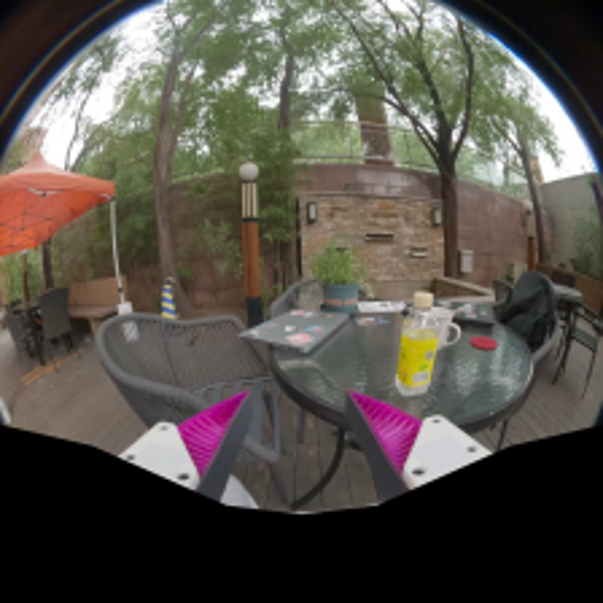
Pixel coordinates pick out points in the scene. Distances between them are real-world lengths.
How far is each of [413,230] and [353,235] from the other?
41.75 inches

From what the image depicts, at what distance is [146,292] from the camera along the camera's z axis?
3.12 meters

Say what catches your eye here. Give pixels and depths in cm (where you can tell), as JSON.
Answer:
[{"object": "potted plant", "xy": [340, 273], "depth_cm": 88.7}, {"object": "grey metal mesh chair", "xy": [168, 364]}, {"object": "clear bottle", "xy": [418, 348]}, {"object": "red umbrella", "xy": [47, 200]}, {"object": "round glass patio table", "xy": [458, 386]}]

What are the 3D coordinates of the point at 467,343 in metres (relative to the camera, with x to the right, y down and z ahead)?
(0.467, 0.123, 0.541)

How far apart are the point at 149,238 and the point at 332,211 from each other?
112.52 inches

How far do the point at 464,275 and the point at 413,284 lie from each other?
3.480 ft

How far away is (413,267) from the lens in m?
3.69

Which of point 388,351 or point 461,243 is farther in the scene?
point 461,243

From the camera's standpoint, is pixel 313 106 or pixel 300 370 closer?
pixel 300 370

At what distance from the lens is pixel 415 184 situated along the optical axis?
336.5 centimetres

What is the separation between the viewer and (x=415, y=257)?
143.59 inches

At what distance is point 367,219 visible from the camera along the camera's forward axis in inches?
139.88

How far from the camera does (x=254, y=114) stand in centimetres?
259.4

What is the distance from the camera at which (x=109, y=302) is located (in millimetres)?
2381

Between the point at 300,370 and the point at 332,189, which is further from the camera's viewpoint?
the point at 332,189

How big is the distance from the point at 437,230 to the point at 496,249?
58.78 inches

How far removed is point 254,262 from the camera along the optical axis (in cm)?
279.5

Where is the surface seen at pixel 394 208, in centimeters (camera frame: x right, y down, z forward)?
(151.6, -151.9, 349.0)
